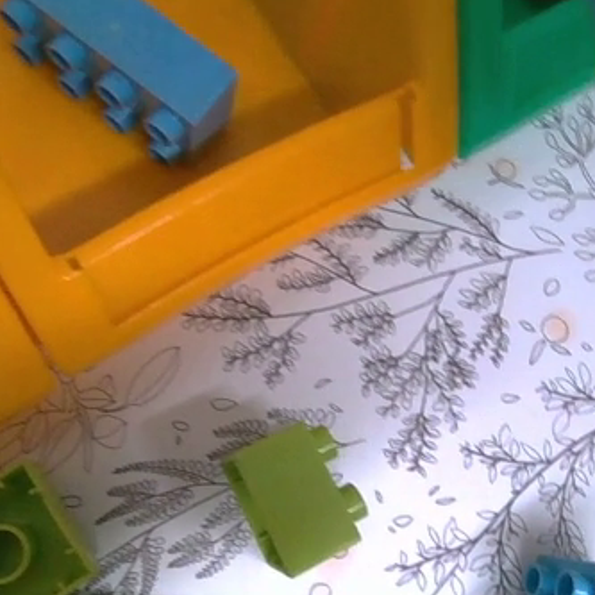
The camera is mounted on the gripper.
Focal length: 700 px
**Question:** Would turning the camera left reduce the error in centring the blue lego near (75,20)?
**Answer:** Yes.

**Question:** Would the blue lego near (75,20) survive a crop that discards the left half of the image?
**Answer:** No.

